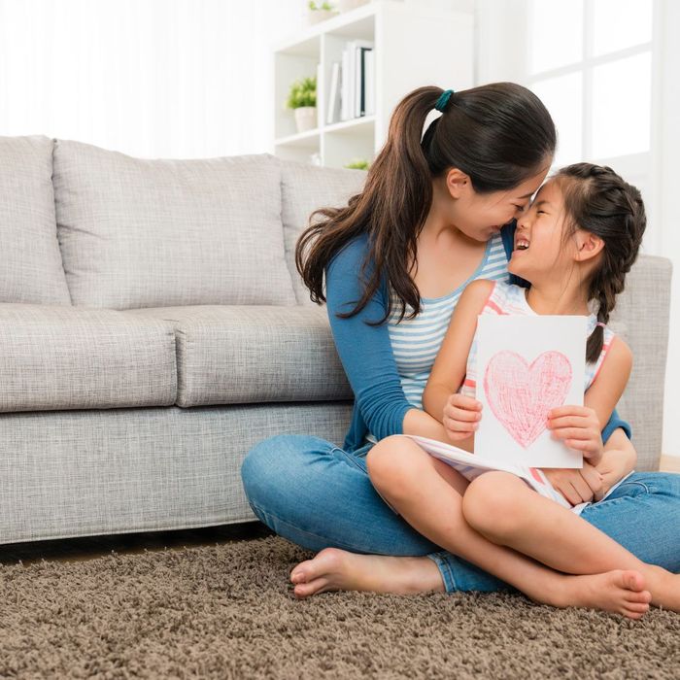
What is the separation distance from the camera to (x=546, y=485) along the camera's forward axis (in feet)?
4.02

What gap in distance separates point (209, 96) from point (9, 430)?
3.09m

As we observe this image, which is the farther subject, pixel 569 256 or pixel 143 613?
pixel 569 256

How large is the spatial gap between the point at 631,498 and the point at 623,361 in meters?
0.21

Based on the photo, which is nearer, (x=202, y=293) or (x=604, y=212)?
(x=604, y=212)

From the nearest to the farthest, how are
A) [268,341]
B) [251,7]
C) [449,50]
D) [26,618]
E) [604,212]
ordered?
[26,618]
[604,212]
[268,341]
[449,50]
[251,7]

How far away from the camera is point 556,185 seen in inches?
53.5

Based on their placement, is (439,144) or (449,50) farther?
(449,50)

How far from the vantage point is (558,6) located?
10.7 ft

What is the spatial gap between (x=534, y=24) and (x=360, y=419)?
8.08 ft

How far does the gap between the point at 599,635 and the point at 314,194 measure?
1587 millimetres

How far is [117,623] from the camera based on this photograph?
3.57 ft

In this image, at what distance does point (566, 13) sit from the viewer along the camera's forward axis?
3232mm

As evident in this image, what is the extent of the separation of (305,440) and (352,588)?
0.74ft

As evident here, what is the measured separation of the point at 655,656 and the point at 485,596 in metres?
0.26

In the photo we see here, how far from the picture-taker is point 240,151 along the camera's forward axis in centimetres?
432

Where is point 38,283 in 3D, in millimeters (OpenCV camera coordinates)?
(-673, -127, 1987)

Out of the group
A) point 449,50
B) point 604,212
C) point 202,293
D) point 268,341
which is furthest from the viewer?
point 449,50

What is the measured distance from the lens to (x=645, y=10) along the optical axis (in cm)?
291

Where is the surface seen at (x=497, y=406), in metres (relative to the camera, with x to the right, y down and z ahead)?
(0.22, 0.09, 1.23)

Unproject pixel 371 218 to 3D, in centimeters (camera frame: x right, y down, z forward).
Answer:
(5, -19, 139)

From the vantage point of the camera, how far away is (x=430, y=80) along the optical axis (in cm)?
340

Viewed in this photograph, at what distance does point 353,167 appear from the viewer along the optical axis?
3699 millimetres
